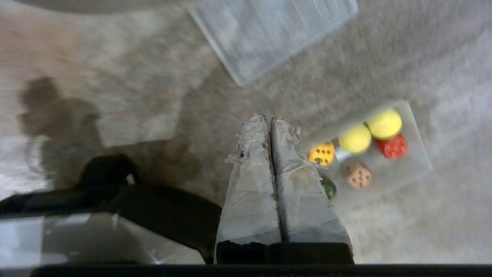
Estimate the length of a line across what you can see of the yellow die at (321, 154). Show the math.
Physical span ≈ 5.0 cm
Edges: (319, 145), (325, 166)
Span in pixels = √((325 - 319)² + (166 - 145)²) = 22 px
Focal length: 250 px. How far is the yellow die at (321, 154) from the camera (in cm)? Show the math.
Distance = focal length × physical span / span in pixels = 250 × 5.0 / 22 = 56.8 cm
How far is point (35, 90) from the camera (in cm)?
55.3
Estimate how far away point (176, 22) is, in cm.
49.7
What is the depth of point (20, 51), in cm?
52.4
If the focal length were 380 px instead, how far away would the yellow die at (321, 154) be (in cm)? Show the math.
Distance = focal length × physical span / span in pixels = 380 × 5.0 / 22 = 86.4 cm
